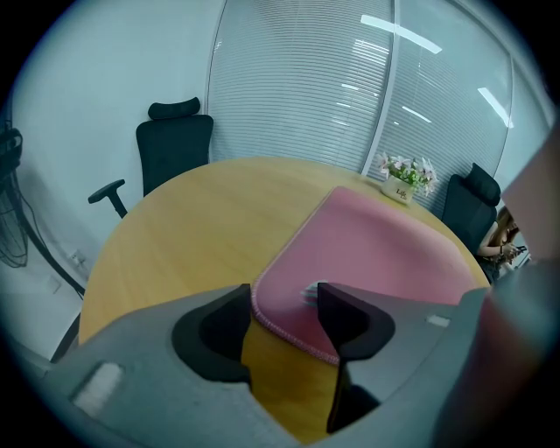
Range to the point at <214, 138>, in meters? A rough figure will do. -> 0.82 meters.
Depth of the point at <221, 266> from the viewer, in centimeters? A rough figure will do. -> Somewhere near 12 centimeters.
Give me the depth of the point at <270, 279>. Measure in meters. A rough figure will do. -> Approximately 0.12 meters.
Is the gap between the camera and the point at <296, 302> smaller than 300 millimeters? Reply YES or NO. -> YES
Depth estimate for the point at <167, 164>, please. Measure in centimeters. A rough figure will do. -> I'd estimate 64 centimeters.
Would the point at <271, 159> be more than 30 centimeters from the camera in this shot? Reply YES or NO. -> YES
